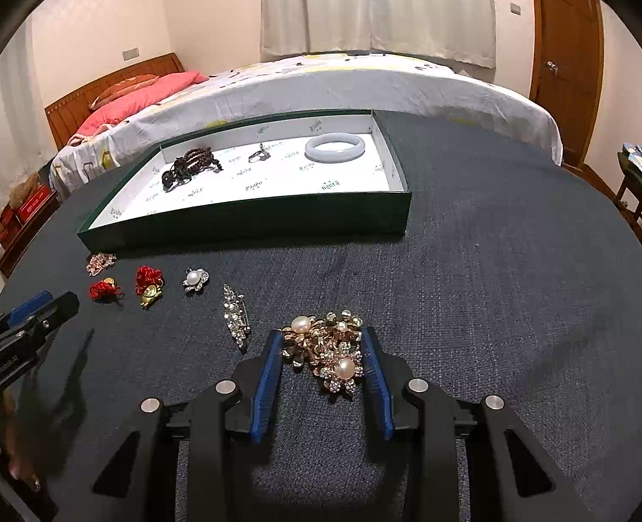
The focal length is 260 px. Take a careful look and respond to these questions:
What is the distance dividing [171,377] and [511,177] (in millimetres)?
368

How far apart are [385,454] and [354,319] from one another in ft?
0.230

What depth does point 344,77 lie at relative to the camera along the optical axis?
1.463ft

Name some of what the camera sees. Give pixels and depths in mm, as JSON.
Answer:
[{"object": "green box", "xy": [250, 225], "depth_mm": 179}, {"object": "gold pearl flower brooch", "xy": [325, 349], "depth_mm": 116}]

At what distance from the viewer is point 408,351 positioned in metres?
0.121

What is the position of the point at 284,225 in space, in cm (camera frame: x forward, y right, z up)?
(17.8, -2.6, 2.4)

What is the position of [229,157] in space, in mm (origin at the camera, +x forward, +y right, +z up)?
(310, -120, 138)

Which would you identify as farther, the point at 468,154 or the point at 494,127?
the point at 494,127

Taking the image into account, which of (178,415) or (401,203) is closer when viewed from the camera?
(178,415)

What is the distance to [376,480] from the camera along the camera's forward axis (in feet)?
0.260

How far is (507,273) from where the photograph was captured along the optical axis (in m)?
0.144

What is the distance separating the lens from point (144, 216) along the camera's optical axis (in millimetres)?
172

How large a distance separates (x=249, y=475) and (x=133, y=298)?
6.12 inches

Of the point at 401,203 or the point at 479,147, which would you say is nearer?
the point at 401,203

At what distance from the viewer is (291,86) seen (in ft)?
1.573

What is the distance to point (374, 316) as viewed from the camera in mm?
137

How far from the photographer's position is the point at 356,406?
0.105m

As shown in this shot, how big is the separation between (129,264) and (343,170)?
8.85 inches
